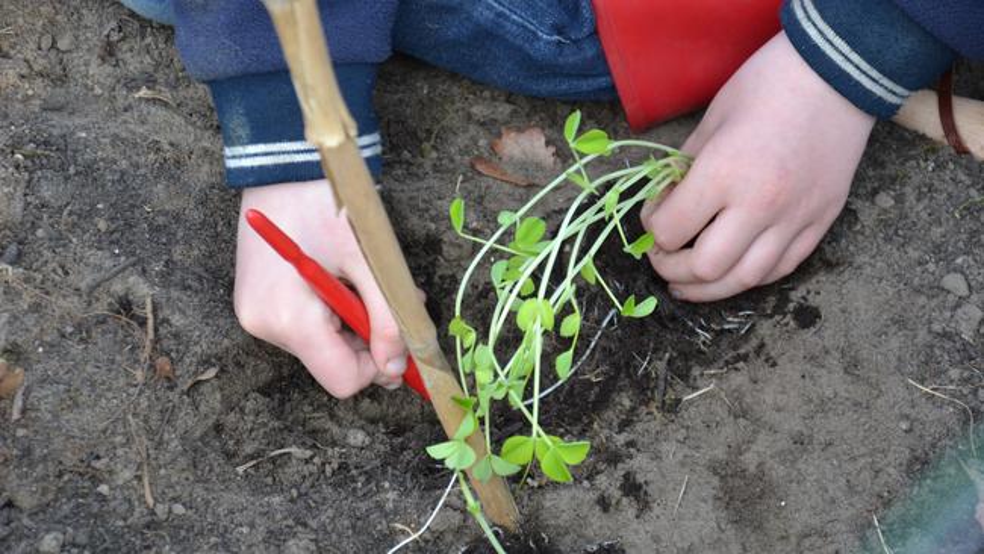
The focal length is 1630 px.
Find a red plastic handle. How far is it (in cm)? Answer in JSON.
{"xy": [327, 288], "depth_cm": 56.8}
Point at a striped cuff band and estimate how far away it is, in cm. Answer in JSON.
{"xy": [283, 126], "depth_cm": 61.8}
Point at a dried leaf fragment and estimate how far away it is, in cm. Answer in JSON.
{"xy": [520, 158], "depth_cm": 65.0}
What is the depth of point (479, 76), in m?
0.66
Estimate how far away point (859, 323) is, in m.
0.60
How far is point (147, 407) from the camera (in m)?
0.57
